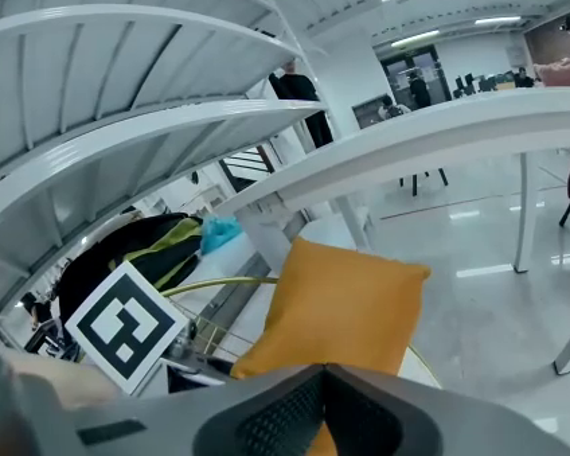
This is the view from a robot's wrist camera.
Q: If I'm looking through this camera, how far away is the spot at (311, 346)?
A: 0.153 metres.
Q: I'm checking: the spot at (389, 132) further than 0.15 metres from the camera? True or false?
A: True.
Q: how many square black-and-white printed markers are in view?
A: There is one square marker.
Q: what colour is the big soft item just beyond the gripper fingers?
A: orange-yellow
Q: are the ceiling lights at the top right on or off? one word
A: On
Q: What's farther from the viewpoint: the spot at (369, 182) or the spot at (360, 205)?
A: The spot at (360, 205).
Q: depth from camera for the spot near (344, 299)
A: 0.173 metres.
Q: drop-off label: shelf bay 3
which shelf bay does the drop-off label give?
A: bay 3
